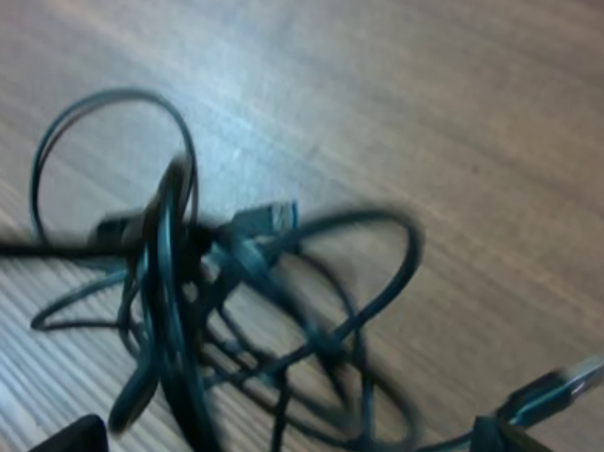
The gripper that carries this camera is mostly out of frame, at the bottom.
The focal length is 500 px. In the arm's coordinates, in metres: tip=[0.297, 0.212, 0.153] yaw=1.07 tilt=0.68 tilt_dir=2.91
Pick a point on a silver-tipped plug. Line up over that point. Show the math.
Silver-tipped plug: pixel (563, 386)
Going straight down, the gripper lands at: (367, 397)
Error right in the picture ≈ 0.092 m
Error up in the picture ≈ 0.007 m
Picture right, in the arm's axes = (cos(yaw), sin(yaw)) = (cos(1.07), sin(1.07)) = (0.480, 0.877)
Picture up, in the arm's axes = (-sin(yaw), cos(yaw)) = (-0.877, 0.480)
Move = error right × picture right + error up × picture up = 0.092 × (0.480, 0.877) + 0.007 × (-0.877, 0.480) = (0.038, 0.084) m
New position = tip + move = (0.297, 0.212) + (0.038, 0.084) = (0.335, 0.296) m
Length of the move = √(0.038² + 0.084²) = 0.092 m
Lined up before the move (within 0.02 m)? 0.092 ≥ 0.02, so no
